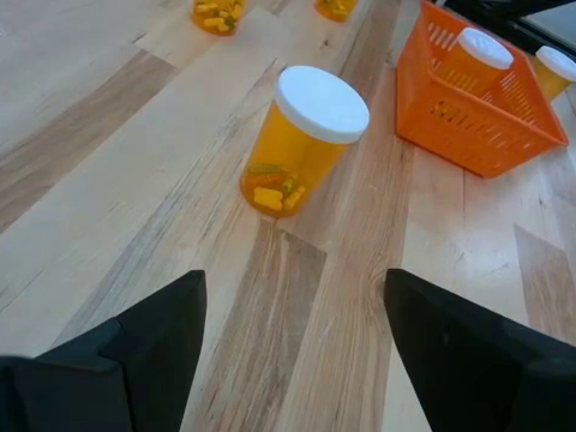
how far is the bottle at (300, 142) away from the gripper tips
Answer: 8.1 centimeters away.
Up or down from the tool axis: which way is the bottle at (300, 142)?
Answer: You'd move up.
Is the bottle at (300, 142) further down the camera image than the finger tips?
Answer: No.
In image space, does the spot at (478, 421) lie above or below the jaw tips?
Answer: In the picture, the spot at (478, 421) is below the jaw tips.
